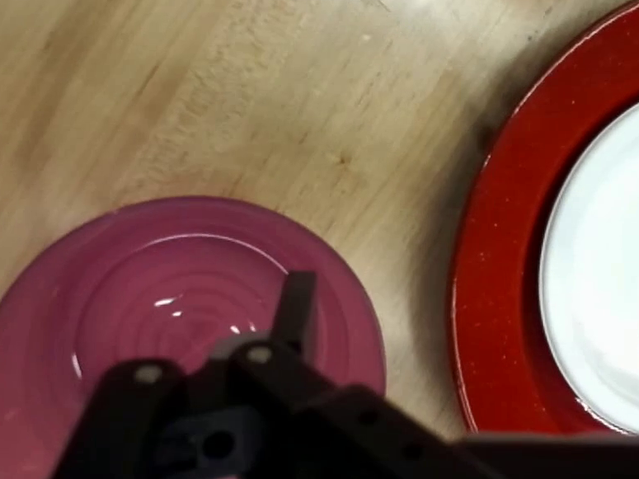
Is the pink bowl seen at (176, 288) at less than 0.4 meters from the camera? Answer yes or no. yes
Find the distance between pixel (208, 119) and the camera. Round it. 0.22 meters
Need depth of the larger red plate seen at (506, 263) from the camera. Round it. 0.22 meters
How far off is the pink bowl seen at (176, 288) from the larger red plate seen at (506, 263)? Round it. 0.12 meters
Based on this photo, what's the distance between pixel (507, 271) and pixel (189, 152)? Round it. 0.13 meters
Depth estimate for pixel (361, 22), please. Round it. 0.22 meters
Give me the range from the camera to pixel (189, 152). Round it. 0.22 meters
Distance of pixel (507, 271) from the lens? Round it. 0.23 meters
